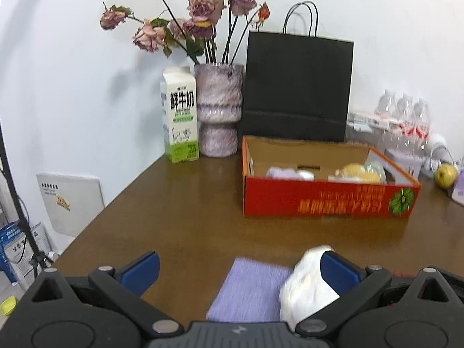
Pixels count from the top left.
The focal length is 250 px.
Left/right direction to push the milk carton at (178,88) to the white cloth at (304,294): right.
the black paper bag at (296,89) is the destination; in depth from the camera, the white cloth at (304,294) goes farther
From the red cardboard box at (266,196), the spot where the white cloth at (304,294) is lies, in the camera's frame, 1.9cm right, 8.8cm down and 16.4cm back.
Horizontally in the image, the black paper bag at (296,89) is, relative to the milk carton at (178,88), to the right.
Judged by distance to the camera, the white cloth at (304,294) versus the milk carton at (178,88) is closer.
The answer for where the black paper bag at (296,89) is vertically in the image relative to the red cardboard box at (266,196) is up.
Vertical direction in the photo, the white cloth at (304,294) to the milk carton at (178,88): up.
